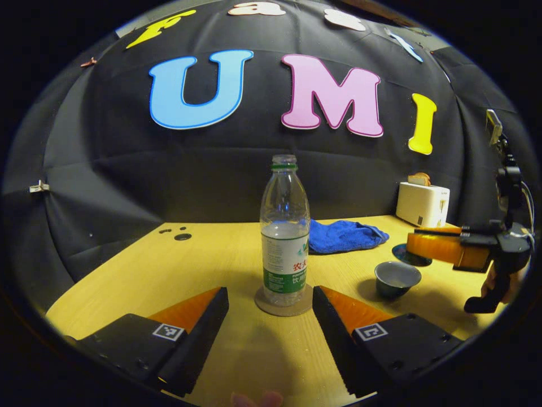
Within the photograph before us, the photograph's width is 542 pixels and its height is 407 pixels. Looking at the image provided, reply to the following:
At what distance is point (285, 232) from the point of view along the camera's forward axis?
7.47 inches

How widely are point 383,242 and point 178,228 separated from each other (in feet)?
2.013

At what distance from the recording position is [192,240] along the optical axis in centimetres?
45.6

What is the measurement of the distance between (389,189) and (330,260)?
442mm

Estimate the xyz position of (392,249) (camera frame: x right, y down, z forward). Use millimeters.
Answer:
(305, 129, 369)

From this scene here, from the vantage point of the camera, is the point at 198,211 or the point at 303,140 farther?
the point at 198,211

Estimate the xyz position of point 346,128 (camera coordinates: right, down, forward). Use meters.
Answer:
(0.228, -0.256, 0.473)

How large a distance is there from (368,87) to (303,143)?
33.5 centimetres

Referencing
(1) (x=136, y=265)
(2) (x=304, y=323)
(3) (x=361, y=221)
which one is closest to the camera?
(2) (x=304, y=323)

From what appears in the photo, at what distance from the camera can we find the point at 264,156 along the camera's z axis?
0.495 meters

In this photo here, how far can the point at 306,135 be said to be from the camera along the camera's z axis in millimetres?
476

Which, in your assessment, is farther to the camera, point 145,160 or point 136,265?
point 145,160

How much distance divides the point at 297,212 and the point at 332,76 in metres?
0.516

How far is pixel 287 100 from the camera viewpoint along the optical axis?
42.6cm

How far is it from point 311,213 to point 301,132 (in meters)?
0.296

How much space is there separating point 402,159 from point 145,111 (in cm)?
88.9

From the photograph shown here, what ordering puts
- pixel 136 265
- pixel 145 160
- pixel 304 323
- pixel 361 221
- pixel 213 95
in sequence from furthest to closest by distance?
1. pixel 361 221
2. pixel 145 160
3. pixel 213 95
4. pixel 136 265
5. pixel 304 323

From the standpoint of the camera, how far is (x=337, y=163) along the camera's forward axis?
0.522 meters

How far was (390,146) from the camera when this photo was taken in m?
0.505

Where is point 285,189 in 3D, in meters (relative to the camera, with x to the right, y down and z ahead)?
(0.015, -0.016, 0.186)

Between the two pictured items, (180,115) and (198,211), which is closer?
(180,115)

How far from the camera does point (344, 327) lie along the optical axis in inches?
2.86

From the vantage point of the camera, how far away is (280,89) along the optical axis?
0.409m
